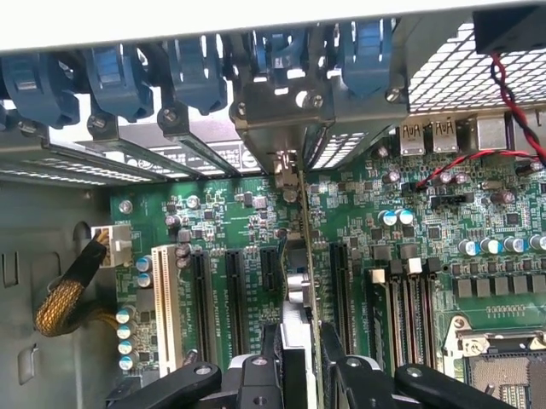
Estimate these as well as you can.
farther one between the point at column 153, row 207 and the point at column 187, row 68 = point at column 153, row 207
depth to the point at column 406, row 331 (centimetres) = 19.6
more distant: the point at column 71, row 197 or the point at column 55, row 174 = point at column 71, row 197
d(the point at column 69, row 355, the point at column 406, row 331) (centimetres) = 18.4
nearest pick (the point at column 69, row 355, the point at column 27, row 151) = point at column 27, row 151
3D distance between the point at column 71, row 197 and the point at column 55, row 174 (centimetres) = 5.1
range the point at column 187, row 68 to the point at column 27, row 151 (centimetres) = 5.7
